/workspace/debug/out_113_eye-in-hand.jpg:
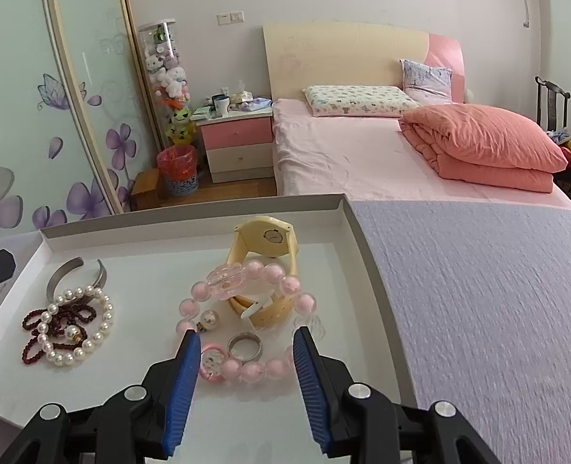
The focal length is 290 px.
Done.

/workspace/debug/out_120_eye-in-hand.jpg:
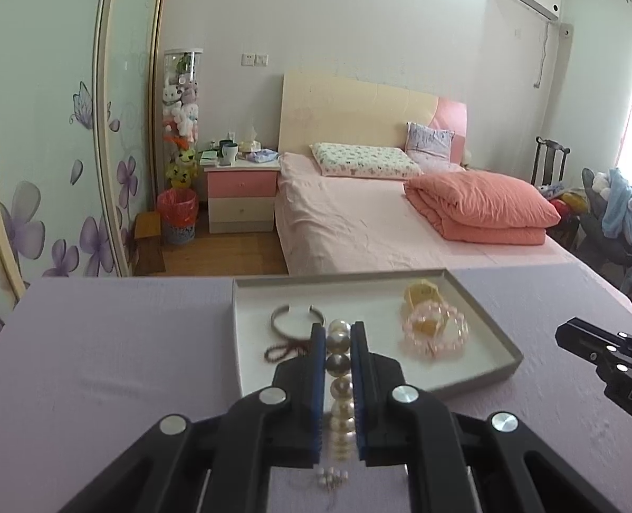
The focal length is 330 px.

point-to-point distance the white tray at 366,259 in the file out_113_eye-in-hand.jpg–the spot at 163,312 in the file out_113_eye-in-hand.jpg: 6 inches.
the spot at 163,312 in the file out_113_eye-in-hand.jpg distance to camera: 8 inches.
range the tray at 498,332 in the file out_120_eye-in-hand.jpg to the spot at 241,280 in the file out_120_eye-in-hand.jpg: 14 inches.
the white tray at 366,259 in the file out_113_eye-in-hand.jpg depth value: 8 inches.
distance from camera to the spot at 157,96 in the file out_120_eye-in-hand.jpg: 69 inches.
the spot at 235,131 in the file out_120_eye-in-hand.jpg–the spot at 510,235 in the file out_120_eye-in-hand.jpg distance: 71 inches.
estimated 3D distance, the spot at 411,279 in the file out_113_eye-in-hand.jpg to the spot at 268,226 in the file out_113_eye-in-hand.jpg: 5 inches.
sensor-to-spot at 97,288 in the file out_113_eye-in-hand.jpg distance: 8 inches.
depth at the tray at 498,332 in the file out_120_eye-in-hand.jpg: 15 inches.
